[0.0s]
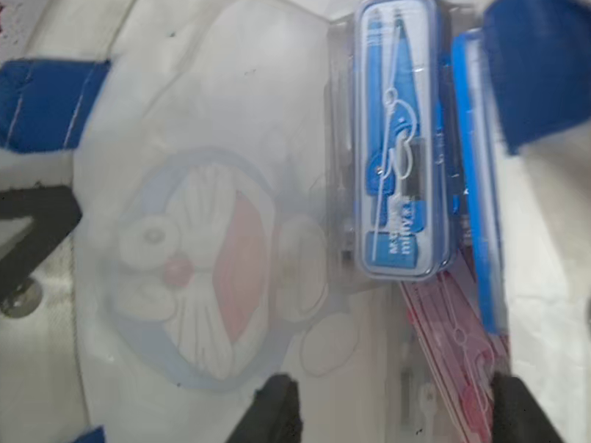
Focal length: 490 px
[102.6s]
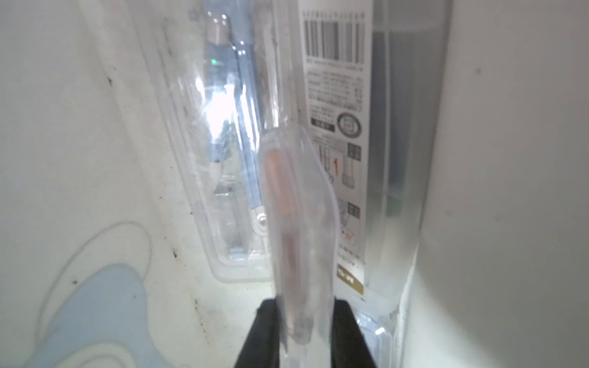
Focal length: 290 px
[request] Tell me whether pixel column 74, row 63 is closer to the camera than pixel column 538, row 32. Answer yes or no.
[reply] No.
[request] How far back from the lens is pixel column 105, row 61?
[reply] Roughly 4.0 in.
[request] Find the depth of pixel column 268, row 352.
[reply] Its depth is about 3.0 in.
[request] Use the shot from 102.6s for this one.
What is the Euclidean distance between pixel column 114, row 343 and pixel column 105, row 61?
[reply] Close to 3.9 in.
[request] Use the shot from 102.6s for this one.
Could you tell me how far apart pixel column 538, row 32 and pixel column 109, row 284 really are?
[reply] Roughly 5.9 in.
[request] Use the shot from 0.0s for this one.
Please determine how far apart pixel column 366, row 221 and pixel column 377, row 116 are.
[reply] My estimate is 1.9 in.
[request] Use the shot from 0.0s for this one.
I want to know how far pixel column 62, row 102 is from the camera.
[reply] Somewhere near 8.4 in.
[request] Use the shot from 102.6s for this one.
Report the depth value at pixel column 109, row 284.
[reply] Roughly 4.6 in from the viewpoint.
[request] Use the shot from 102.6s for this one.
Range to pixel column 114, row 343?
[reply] Roughly 4.7 in.
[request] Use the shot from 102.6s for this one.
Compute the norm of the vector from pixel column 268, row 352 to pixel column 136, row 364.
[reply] Around 3.4 in.
